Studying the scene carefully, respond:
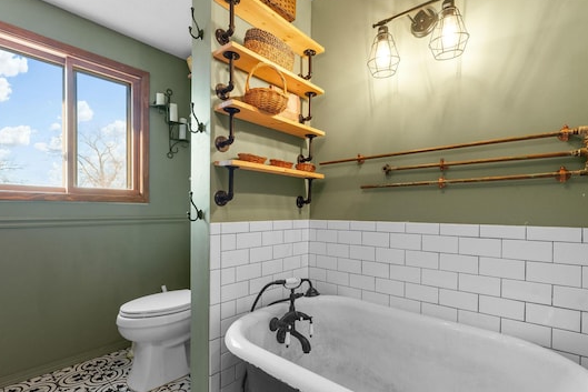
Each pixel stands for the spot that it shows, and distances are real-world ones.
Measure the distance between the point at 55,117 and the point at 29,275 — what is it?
114 centimetres

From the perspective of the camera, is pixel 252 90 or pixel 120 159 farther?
pixel 120 159

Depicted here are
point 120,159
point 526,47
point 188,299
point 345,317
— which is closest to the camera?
point 526,47

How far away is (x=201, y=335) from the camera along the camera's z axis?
1.59m

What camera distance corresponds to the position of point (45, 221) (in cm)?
216

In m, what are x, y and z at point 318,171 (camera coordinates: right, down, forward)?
(0.18, -0.17, 2.12)

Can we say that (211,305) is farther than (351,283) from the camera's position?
No

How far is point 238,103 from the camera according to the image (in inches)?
58.9

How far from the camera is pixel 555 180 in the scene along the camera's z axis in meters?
1.23

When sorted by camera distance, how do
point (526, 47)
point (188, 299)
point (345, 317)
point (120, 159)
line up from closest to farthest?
point (526, 47) < point (345, 317) < point (188, 299) < point (120, 159)

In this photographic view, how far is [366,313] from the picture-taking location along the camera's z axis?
1.62 metres

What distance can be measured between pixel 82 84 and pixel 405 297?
282 cm

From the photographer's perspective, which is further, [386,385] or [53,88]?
[53,88]

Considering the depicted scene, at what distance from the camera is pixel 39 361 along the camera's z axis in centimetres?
213

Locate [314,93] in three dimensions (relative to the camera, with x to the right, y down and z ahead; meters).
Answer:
(0.14, -0.69, 2.05)

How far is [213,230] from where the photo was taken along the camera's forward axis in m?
1.58

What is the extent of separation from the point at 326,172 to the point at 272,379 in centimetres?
133

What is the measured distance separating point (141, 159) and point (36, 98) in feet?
2.51

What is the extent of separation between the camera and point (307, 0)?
7.18ft

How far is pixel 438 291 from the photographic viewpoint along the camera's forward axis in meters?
1.52

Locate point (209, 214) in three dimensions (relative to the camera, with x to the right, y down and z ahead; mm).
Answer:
(-430, 100, 1572)

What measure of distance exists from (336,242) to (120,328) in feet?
4.84

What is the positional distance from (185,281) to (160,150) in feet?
4.09
